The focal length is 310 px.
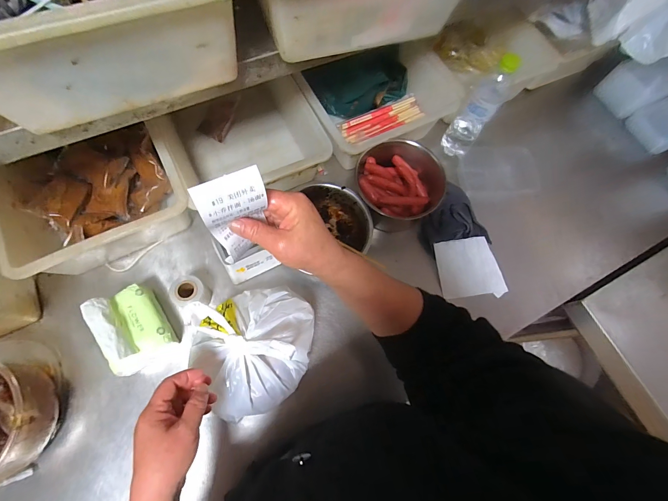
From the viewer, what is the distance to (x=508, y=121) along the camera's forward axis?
2.924ft

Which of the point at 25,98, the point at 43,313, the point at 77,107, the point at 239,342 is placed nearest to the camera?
the point at 25,98

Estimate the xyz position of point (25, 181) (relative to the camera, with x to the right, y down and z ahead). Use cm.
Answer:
(-52.6, -11.7, 52.0)

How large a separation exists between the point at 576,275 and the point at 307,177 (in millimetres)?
601

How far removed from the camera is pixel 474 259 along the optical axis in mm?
610

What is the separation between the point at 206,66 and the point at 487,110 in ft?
1.63

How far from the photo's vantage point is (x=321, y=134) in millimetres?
582

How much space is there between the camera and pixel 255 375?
0.44m

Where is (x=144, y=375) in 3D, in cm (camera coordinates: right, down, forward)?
(-31.7, 20.9, 51.2)

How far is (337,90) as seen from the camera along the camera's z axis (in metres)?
0.68

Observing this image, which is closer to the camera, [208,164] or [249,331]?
[249,331]

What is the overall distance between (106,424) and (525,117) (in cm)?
117.5

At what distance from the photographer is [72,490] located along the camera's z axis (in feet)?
1.50

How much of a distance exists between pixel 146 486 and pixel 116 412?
0.28 metres

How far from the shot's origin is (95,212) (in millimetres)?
542

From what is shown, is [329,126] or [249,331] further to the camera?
[329,126]

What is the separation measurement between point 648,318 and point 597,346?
221mm

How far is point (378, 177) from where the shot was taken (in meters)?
0.62

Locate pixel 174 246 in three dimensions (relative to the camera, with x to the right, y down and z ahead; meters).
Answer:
(-0.312, -0.009, 0.597)

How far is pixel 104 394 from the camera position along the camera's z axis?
19.43 inches

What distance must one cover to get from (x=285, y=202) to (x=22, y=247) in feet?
1.61

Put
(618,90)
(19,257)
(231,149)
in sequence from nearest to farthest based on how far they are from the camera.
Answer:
1. (19,257)
2. (231,149)
3. (618,90)

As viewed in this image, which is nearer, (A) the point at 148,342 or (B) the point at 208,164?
(A) the point at 148,342
